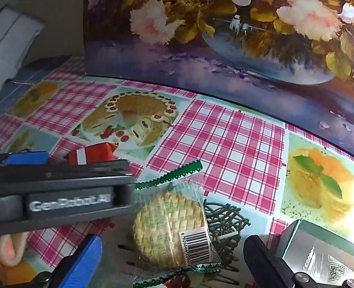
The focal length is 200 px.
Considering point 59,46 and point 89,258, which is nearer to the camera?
point 89,258

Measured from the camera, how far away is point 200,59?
0.818 ft

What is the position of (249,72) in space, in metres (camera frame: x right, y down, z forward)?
(0.091, -0.094, 0.228)

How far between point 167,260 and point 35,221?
0.083 metres

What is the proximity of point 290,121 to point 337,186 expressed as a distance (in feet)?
0.336

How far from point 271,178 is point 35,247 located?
23.5cm

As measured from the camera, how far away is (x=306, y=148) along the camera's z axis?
0.203 metres

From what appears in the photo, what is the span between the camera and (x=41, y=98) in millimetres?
311

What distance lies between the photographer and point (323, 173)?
177mm

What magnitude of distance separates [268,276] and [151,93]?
0.845 feet

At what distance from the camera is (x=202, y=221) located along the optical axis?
125mm

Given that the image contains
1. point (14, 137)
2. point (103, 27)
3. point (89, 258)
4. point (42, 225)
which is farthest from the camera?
point (103, 27)

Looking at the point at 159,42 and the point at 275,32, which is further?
the point at 159,42

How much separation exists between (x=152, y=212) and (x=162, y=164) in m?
0.071

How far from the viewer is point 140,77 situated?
0.991ft

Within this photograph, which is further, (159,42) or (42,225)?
(159,42)

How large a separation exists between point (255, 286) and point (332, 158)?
187mm

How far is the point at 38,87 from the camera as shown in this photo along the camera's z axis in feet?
1.164

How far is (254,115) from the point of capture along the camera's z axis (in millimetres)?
241

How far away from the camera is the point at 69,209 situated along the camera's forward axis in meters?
0.068

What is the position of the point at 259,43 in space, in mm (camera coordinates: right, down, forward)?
(99, -127, 205)

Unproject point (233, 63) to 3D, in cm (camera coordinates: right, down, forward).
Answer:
(7.1, -10.5, 23.3)

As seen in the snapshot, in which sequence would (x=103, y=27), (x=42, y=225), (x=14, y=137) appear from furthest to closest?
(x=103, y=27), (x=14, y=137), (x=42, y=225)
